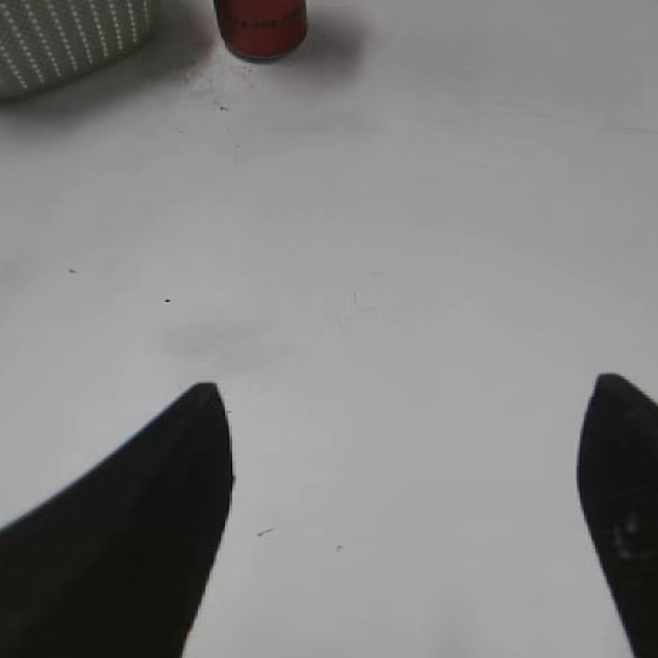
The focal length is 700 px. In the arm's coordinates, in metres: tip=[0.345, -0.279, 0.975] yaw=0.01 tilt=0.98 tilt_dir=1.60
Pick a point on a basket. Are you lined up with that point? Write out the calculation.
Basket: pixel (33, 34)
Where the gripper would land if lowered vertically: (419, 600)
Error right in the image ~ -0.197 m
Error up in the image ~ 0.273 m
Image right, in the arm's axes = (cos(yaw), sin(yaw)) = (cos(0.01), sin(0.01)) = (1.000, 0.010)
Image up, in the arm's axes = (-sin(yaw), cos(yaw)) = (-0.010, 1.000)
Move = error right * image right + error up * image up = -0.197 * (1.000, 0.010) + 0.273 * (-0.010, 1.000) = (-0.200, 0.271) m
Target = tip + move = (0.345, -0.279) + (-0.200, 0.271) = (0.145, -0.008) m
Length of the move = sqrt((-0.200)**2 + 0.271**2) = 0.337 m
Lined up (within 0.02 m)? 0.337 >= 0.02, so no
